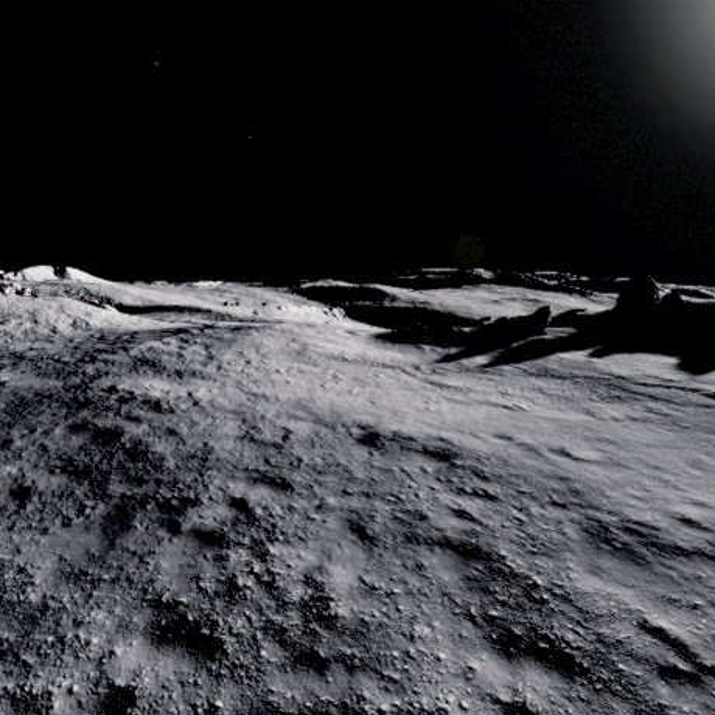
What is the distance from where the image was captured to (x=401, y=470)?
36.5ft

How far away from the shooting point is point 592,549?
8.18m

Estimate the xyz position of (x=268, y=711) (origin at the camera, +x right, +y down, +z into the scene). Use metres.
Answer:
(-0.90, 3.60, 5.37)

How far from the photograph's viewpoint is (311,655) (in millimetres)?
6044

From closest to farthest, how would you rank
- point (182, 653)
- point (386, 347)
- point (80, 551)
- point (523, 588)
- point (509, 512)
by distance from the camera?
point (182, 653) → point (523, 588) → point (80, 551) → point (509, 512) → point (386, 347)

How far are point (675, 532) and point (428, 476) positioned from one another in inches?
180

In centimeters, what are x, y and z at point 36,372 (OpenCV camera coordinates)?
(-1183, 51, 1886)

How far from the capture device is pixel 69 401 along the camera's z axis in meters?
15.0

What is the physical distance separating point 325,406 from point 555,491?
767 cm

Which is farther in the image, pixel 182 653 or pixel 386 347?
pixel 386 347

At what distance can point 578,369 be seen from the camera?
26.0 meters

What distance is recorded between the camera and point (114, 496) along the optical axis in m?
9.59

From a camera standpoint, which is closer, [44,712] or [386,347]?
[44,712]

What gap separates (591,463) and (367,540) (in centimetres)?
651

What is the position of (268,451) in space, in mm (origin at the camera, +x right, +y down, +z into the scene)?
(-2078, 2189, 11934)

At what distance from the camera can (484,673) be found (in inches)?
227

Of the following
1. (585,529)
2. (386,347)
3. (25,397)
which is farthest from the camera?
(386,347)

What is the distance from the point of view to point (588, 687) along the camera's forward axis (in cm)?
557

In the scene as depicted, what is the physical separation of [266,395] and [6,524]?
8776 mm

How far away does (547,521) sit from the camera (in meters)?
9.08

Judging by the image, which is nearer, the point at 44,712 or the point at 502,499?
the point at 44,712

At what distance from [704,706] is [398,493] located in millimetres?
5548

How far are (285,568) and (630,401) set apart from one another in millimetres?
16222
